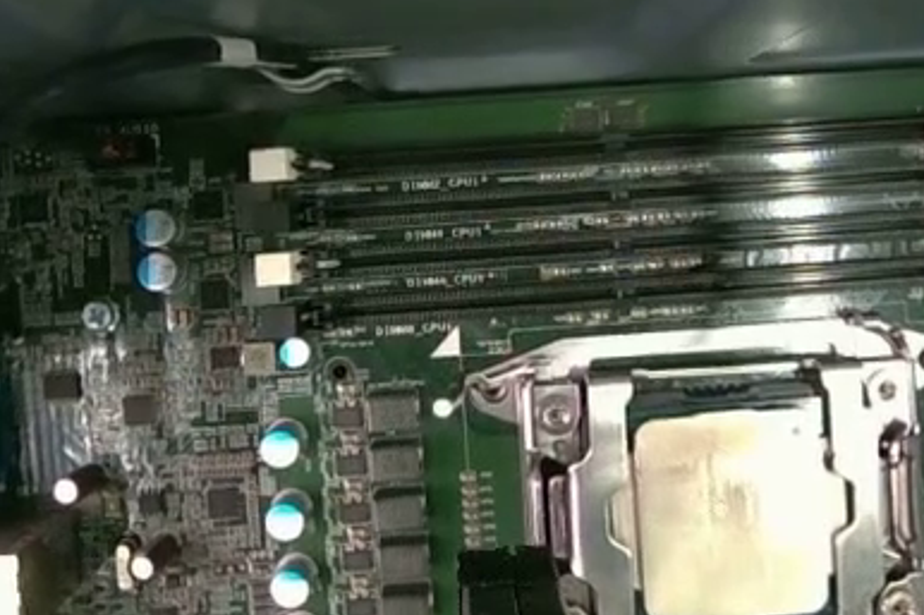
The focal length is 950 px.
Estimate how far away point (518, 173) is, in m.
0.200
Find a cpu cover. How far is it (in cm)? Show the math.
Location: (582, 475)
Edge pixels: (525, 498), (915, 479)
Span in pixels = √((915 − 525)² + (498 − 479)²) = 390 px
Actual span ≈ 8.1 cm
Depth = focal length × actual span ÷ span in pixels = 950 × 8.1 ÷ 390 = 19.7 cm
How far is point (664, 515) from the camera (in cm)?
19.4
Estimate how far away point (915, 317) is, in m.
0.203
